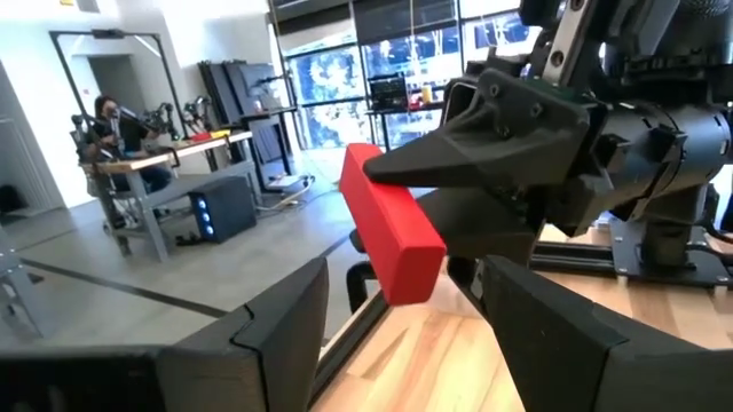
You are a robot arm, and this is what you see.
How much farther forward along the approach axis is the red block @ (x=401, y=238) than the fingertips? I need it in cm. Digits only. 1.3
